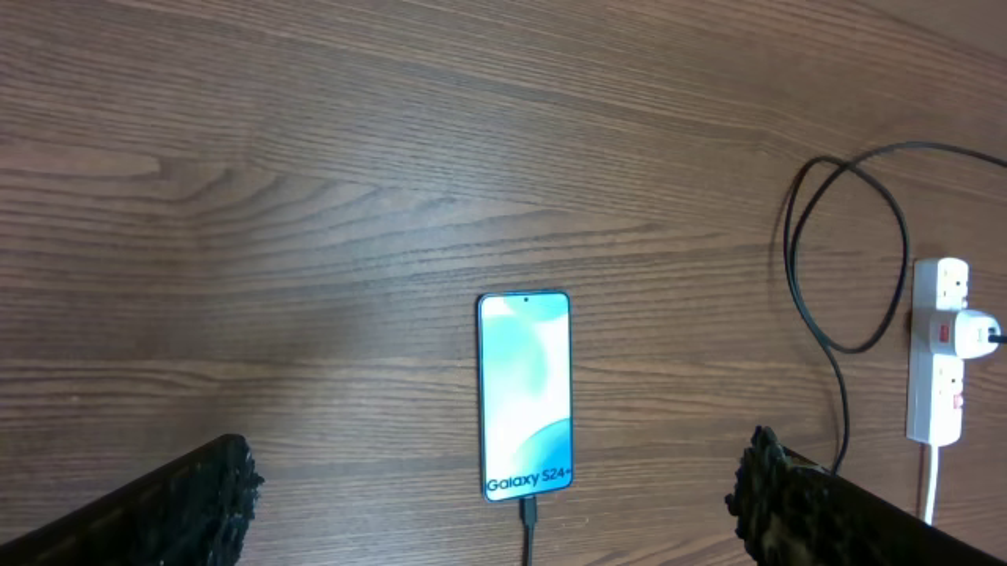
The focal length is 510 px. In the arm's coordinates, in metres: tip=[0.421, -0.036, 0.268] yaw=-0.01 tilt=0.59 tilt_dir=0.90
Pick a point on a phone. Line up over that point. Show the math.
Phone: at (526, 359)
Spot straight below the gripper: (349, 329)
Offset right in the image ~ 0.129 m
Offset up in the image ~ -0.026 m
Image right, in the arm's axes = (cos(yaw), sin(yaw)) = (cos(-0.01), sin(-0.01)) = (1.000, -0.010)
Image up, in the arm's axes = (-sin(yaw), cos(yaw)) = (0.010, 1.000)
Move = offset right * image right + offset up * image up = 0.129 * (1.000, -0.010) + (-0.026) * (0.010, 1.000) = (0.129, -0.027) m
Target = tip + move = (0.421, -0.036) + (0.129, -0.027) = (0.550, -0.063) m
Length of the move = sqrt(0.129**2 + (-0.027)**2) = 0.132 m
Lined up before the move (within 0.02 m)? 0.132 >= 0.02, so no
